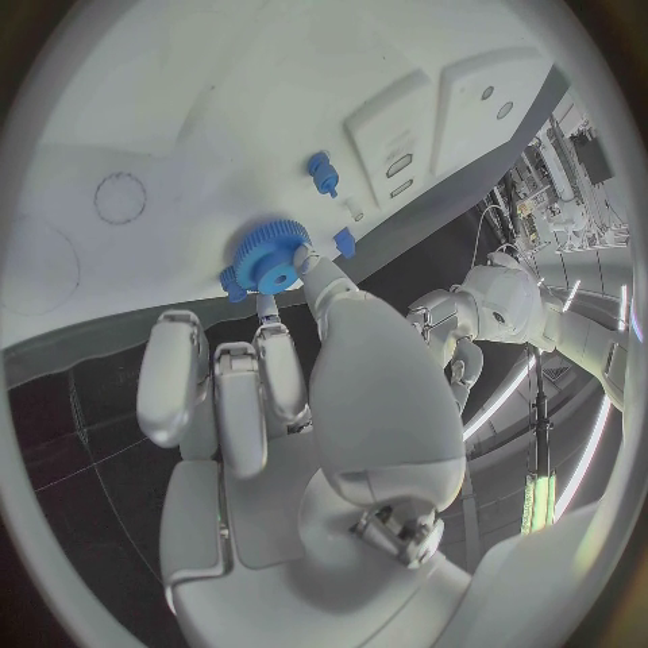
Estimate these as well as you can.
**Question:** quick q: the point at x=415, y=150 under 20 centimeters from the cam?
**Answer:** yes

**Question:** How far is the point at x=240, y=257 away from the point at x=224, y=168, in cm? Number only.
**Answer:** 5.3

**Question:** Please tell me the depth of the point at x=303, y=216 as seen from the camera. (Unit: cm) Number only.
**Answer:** 13.6

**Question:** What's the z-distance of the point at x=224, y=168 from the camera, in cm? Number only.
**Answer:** 6.5

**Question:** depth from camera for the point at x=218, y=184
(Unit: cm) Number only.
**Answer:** 7.1

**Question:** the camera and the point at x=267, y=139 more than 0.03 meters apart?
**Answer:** yes

